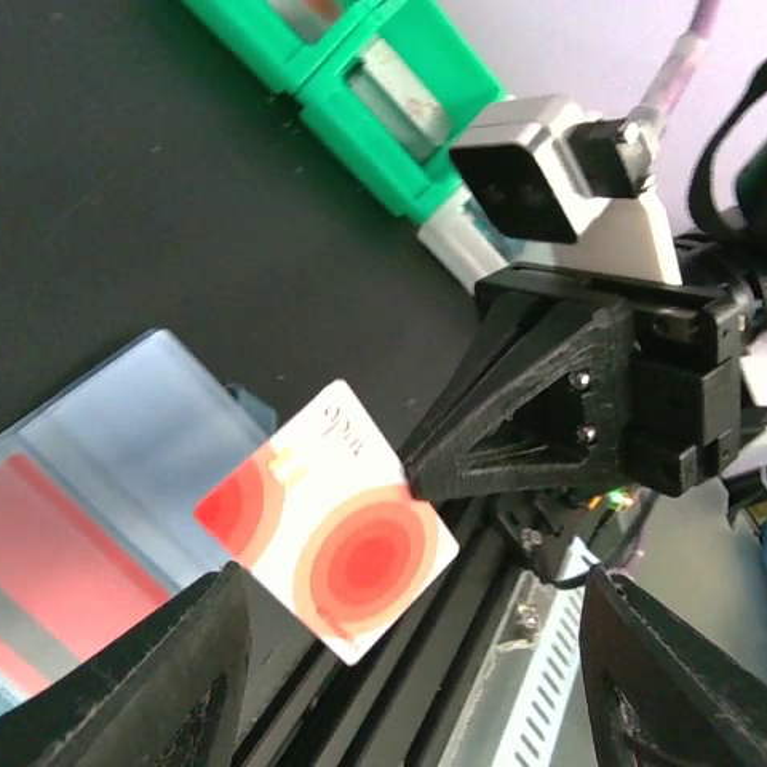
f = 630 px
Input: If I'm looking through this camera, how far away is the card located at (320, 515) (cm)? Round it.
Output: ~17cm
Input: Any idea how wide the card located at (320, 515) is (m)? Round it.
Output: ~0.05m
